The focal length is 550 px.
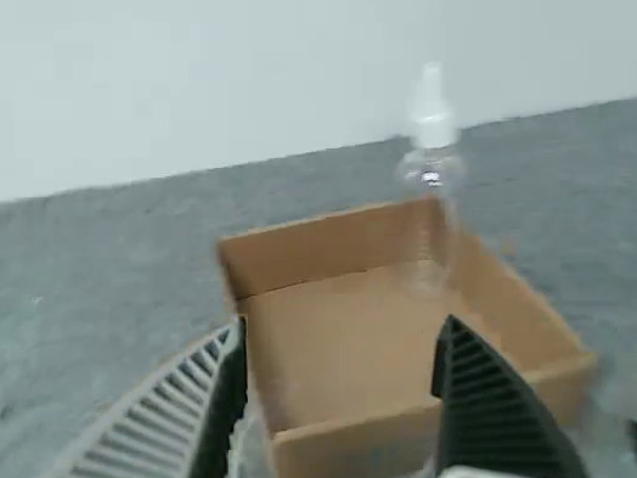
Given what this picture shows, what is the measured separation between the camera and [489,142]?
598 mm

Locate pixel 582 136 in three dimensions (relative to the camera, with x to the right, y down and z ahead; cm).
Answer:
(27.4, -10.6, 57.9)

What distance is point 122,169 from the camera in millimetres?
600

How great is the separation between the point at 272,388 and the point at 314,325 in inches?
2.43

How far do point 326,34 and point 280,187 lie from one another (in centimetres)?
16.0

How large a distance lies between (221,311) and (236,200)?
0.16 meters

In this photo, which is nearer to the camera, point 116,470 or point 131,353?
point 116,470

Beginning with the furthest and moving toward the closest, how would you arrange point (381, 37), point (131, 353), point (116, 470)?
point (381, 37) → point (131, 353) → point (116, 470)

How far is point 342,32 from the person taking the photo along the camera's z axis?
554mm

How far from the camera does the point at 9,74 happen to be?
52.6cm

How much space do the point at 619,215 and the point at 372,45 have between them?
28.4 centimetres

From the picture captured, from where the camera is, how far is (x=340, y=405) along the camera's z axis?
1.166ft

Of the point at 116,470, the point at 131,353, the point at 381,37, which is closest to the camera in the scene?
the point at 116,470

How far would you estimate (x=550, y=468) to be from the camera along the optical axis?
0.08 meters

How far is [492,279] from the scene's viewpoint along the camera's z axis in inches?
14.97

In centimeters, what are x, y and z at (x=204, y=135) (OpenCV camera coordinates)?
(-12.3, -11.2, 59.2)

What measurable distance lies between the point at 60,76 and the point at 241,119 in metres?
0.18

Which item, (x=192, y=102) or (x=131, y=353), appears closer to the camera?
(x=131, y=353)

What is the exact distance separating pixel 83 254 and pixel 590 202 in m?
0.46

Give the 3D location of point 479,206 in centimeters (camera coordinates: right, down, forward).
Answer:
(15.0, -3.0, 51.4)

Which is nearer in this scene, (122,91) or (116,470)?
(116,470)

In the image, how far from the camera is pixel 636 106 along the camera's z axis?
61.9 cm

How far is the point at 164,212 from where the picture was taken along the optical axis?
55.4 centimetres
